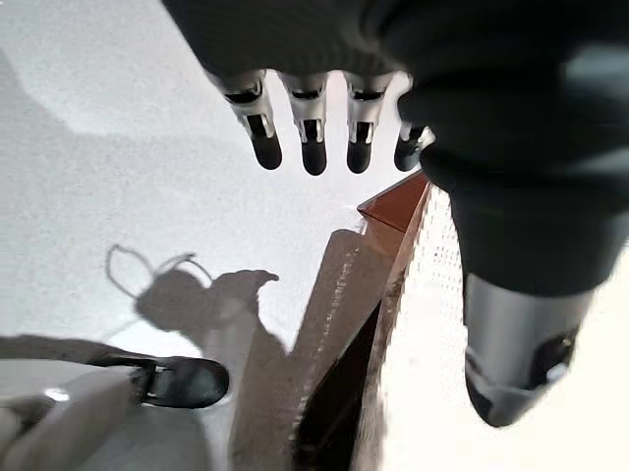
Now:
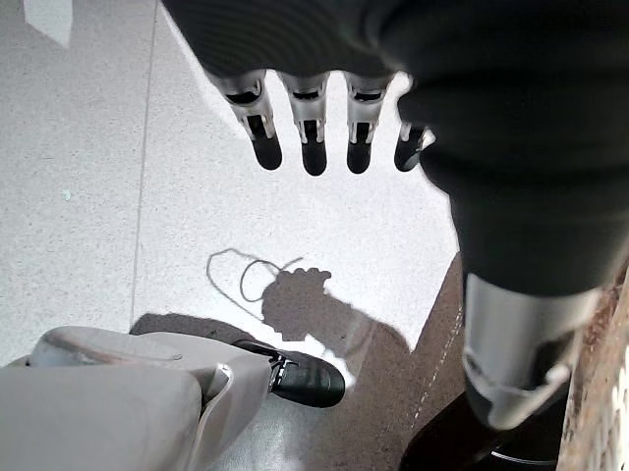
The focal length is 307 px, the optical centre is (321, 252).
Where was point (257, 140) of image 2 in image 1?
on the gripper
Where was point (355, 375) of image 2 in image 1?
[240, 367]
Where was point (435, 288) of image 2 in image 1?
[312, 267]
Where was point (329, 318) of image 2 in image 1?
[207, 314]
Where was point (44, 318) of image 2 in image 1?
out of view
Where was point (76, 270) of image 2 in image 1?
out of view
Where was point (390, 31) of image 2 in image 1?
on the gripper
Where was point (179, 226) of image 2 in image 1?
out of view
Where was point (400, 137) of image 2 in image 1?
on the gripper
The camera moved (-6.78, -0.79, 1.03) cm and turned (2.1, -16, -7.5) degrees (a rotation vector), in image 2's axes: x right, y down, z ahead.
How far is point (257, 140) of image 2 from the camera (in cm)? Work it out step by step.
Match in image 1: it moves with the camera, so can't triangulate
Depth by eye ≈ 15.5 cm
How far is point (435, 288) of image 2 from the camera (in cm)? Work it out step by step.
Match in image 1: (312, 267)
Lens distortion: small
Corrected for the turn = (312, 267) rotated by (-2.1, 16, 7.5) degrees = (396, 283)
Shift in x = 396 − 435 = -39 px
Pixels from centre = 396 − 321 = 75 px
Depth = (focal length × move right − pixels from centre × move ahead) ÷ shift = (307 × (-6.78) − 75 × 1.03) ÷ (-39) = (-2081.46 − 77.25) ÷ (-39) = -2158.71 ÷ (-39) = 55.4 cm
